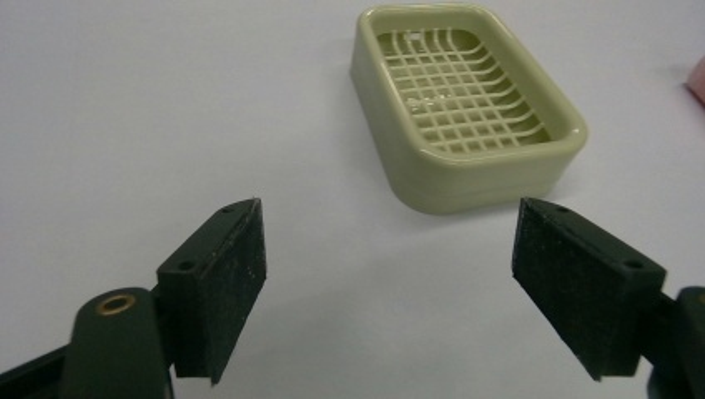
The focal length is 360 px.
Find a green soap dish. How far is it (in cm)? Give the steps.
Pixel: (478, 128)
Edge pixels: (372, 131), (542, 71)
Size in the image = √((542 − 372)² + (131 − 71)²) = 180 px
Actual size ≈ 9.0 cm
Distance = focal length × actual size ÷ size in the image = 360 × 9.0 ÷ 180 = 18.0 cm
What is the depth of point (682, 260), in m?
0.16
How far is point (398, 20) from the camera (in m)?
0.21
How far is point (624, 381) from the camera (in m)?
0.12
